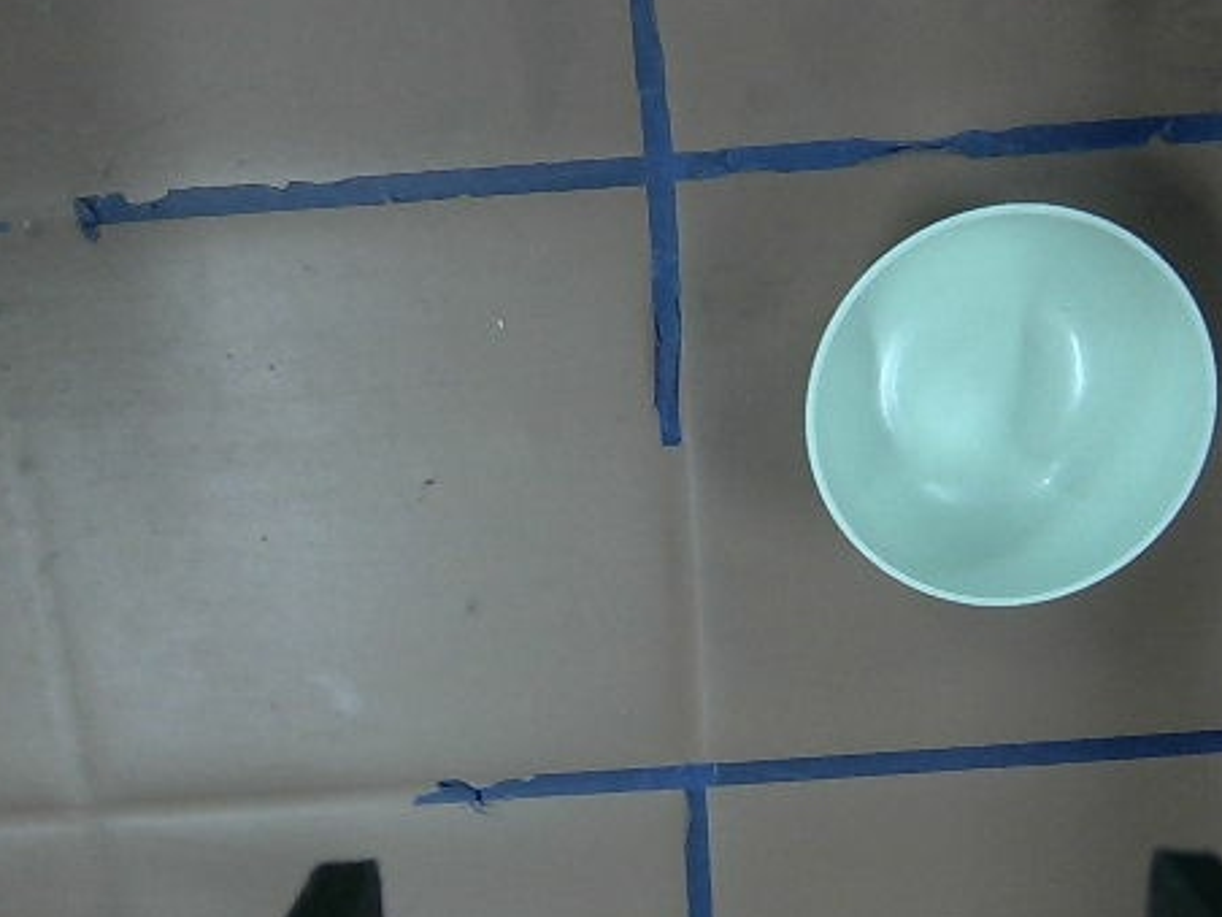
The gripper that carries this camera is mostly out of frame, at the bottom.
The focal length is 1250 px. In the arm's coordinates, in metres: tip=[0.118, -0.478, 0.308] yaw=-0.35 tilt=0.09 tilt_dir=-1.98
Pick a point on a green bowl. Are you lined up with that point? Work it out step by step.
Green bowl: pixel (1012, 407)
Spot straight below the gripper: (704, 432)
Offset right in the picture ≈ 0.114 m
Offset up in the picture ≈ 0.009 m
Picture right, in the arm's axes = (cos(yaw), sin(yaw)) = (cos(-0.35), sin(-0.35)) = (0.939, -0.343)
Picture up, in the arm's axes = (-sin(yaw), cos(yaw)) = (0.343, 0.939)
Move = offset right · picture right + offset up · picture up = 0.114 · (0.939, -0.343) + 0.009 · (0.343, 0.939) = (0.110, -0.031) m
New position = tip + move = (0.118, -0.478) + (0.110, -0.031) = (0.228, -0.509) m
Length of the move = √(0.110² + (-0.031)²) = 0.114 m
Lined up (within 0.02 m)? 0.114 ≥ 0.02, so no
